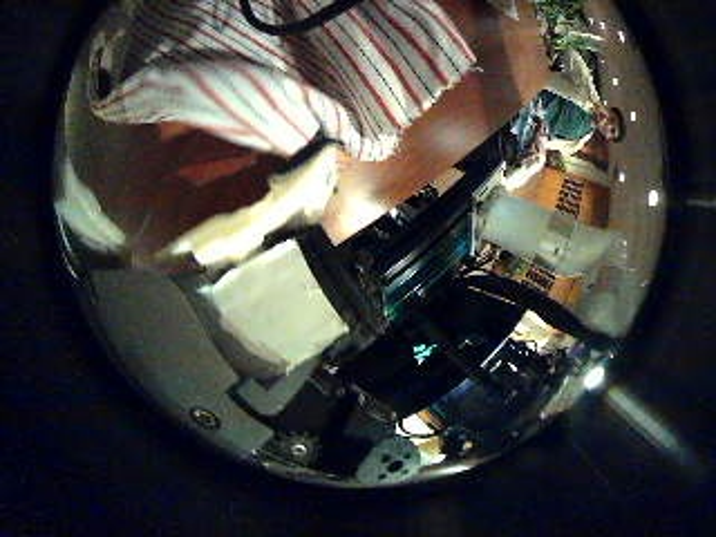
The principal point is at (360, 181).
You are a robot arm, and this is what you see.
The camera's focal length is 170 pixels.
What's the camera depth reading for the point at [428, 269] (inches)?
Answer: 9.2 inches.
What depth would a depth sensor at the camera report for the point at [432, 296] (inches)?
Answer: 11.0 inches.
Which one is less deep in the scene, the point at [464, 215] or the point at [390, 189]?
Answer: The point at [390, 189].
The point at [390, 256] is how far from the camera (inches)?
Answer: 8.1 inches.
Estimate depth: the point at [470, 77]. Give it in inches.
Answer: 3.8 inches.
